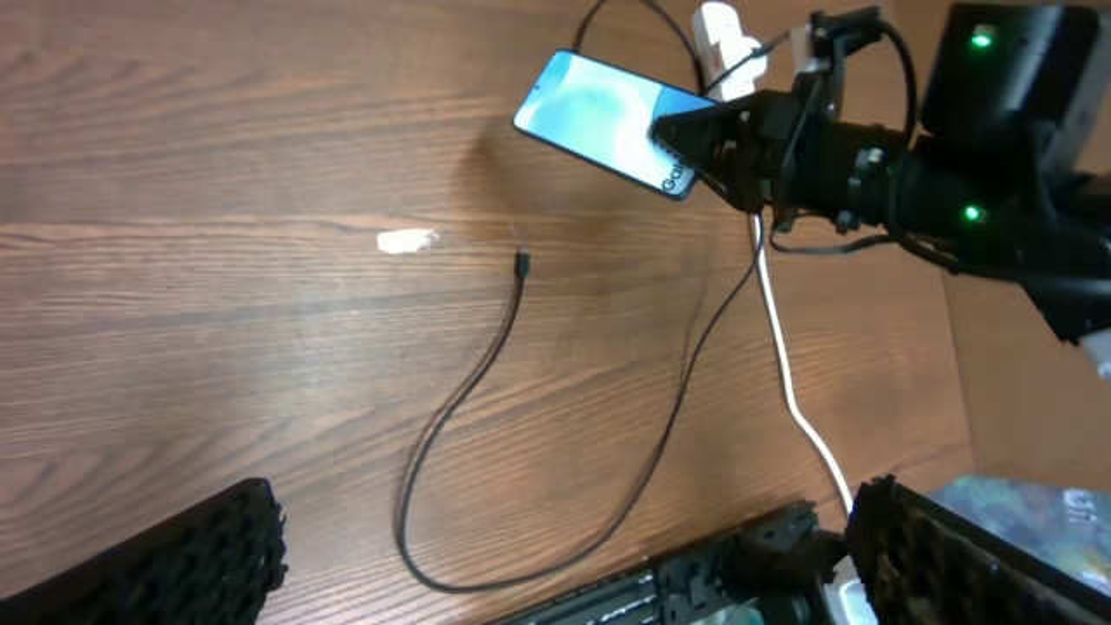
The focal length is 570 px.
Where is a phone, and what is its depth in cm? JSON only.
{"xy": [592, 106], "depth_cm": 42.7}
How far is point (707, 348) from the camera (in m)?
0.651
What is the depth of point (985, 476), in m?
0.892
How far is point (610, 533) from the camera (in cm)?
56.5
